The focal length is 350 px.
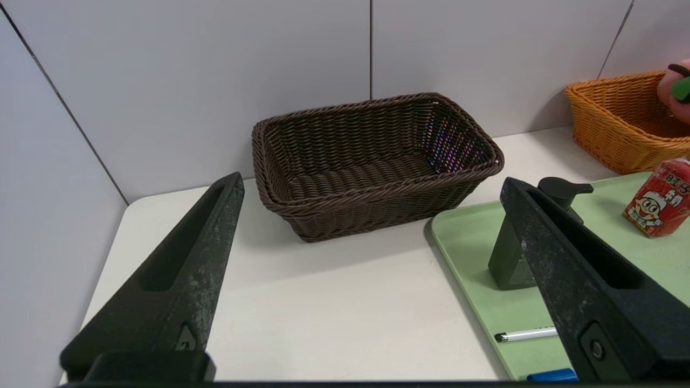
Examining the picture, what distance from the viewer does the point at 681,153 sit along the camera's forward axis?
0.47 metres

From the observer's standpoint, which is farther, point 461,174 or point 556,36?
point 556,36

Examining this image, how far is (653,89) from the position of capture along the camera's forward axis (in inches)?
23.78

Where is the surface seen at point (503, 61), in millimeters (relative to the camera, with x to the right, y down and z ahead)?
(242, -207, 527)

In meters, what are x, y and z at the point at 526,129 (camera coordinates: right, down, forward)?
(0.329, -0.121, 0.626)

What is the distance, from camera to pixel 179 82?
0.45 m

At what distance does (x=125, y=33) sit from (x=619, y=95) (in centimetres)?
75.8

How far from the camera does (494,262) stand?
390mm

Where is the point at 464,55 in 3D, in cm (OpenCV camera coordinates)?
(17.7, -20.7, 50.8)

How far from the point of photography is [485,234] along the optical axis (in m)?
0.45

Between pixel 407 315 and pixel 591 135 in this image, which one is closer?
pixel 407 315

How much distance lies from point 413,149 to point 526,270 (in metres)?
0.27

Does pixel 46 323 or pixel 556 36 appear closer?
pixel 46 323

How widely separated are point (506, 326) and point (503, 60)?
0.39 meters

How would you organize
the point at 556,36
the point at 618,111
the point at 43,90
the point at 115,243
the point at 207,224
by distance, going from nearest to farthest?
1. the point at 207,224
2. the point at 43,90
3. the point at 115,243
4. the point at 556,36
5. the point at 618,111

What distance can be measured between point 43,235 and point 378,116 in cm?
43.5

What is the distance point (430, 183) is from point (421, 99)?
0.19 meters

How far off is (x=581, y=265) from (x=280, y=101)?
463 millimetres

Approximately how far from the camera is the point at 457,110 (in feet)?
1.62

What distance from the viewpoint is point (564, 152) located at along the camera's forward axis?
0.58 m

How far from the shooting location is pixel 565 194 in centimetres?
30.4

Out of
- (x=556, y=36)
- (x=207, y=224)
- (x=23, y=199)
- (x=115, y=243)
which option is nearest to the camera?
(x=207, y=224)

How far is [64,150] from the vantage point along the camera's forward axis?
1.379 feet
